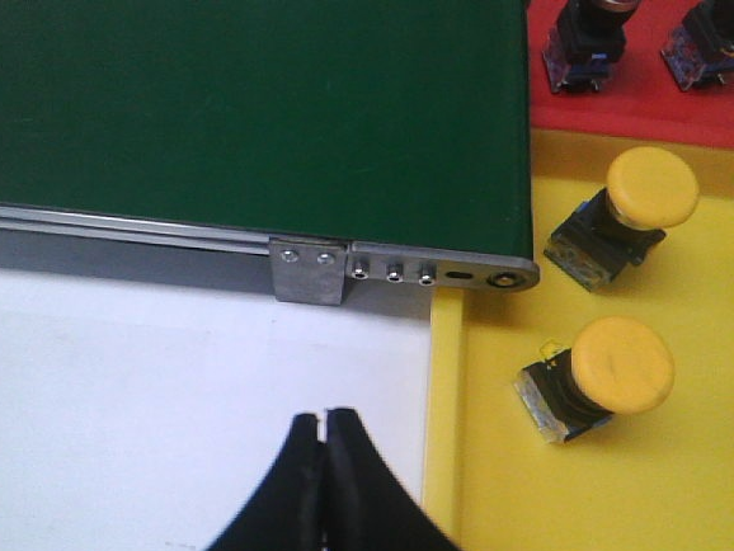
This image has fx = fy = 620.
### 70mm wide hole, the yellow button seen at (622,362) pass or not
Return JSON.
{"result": true}

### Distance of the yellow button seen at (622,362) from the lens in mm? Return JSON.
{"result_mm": 236}

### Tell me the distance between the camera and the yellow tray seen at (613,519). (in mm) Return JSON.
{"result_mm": 287}

